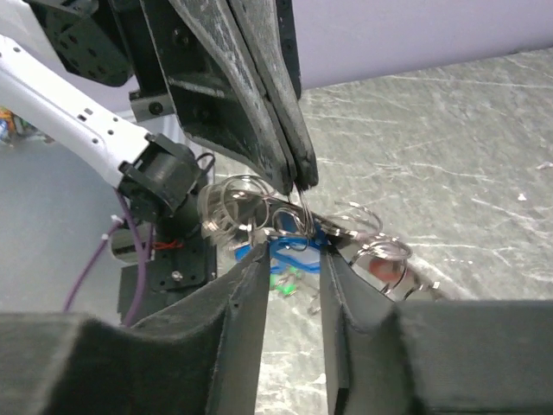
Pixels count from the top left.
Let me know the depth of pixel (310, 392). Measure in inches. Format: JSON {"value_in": 15.8}
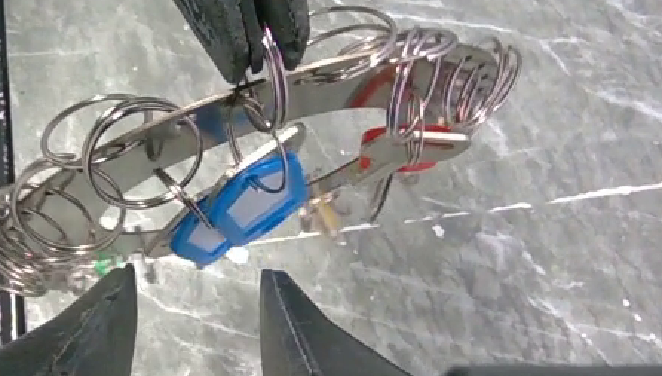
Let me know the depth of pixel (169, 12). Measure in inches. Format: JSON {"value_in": 16.6}
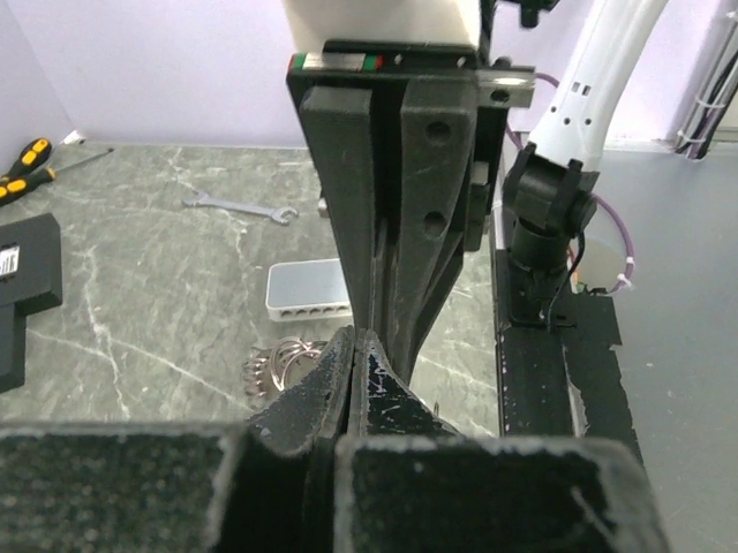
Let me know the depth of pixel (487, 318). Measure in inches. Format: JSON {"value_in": 21.2}
